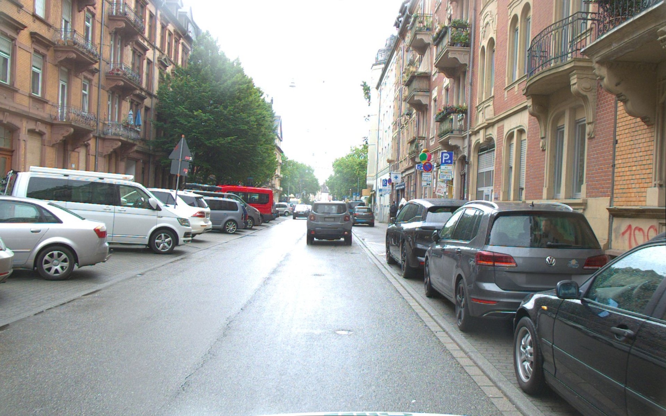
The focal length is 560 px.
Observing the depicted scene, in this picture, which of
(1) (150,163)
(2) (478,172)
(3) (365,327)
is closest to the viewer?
(3) (365,327)

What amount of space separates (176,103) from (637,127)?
119 ft

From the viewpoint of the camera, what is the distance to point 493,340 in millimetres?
6366

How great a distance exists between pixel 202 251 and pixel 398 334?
11.8 m

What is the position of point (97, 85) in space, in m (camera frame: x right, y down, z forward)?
(-14.65, -6.92, 34.04)

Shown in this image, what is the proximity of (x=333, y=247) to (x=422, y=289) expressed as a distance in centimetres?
1022

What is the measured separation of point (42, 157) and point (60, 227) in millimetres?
20100

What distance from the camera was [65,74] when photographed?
1188 inches

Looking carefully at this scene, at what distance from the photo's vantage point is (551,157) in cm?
1438

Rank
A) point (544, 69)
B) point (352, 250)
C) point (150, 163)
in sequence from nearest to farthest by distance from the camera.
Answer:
point (544, 69)
point (352, 250)
point (150, 163)

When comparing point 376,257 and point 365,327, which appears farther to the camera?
point 376,257

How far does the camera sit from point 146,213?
1558 cm

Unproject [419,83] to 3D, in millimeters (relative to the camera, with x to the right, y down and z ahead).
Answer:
(4844, -6899, 33375)

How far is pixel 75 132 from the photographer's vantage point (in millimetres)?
30977

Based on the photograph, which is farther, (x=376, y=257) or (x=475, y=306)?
(x=376, y=257)

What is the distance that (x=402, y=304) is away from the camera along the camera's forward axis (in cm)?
884

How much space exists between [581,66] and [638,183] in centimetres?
296

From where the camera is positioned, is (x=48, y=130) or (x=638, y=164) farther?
(x=48, y=130)

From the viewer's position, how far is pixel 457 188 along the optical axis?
25.2 m

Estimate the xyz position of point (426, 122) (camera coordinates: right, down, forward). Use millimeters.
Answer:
(5408, -4809, 34447)

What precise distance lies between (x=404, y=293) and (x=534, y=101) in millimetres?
7319

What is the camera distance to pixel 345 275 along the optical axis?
12347 mm

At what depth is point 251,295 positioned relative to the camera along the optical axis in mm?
9455
